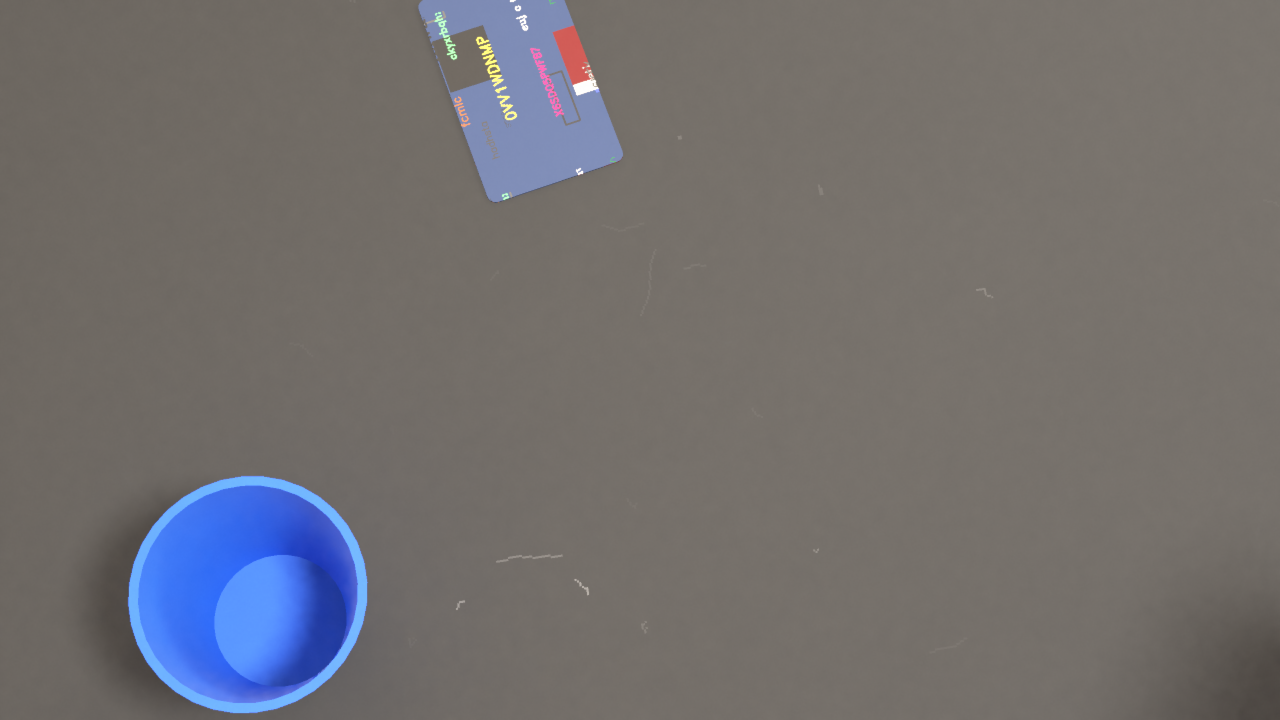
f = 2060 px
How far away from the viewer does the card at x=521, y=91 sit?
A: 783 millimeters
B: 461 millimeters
A
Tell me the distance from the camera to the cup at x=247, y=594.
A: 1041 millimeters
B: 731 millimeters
B
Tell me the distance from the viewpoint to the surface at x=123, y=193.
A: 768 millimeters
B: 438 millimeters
A
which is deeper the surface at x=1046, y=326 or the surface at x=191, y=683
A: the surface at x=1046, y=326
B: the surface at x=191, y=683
A
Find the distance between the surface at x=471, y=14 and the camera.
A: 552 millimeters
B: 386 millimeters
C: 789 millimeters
C
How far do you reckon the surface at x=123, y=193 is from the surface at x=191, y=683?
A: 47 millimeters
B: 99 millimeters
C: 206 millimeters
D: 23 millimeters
C
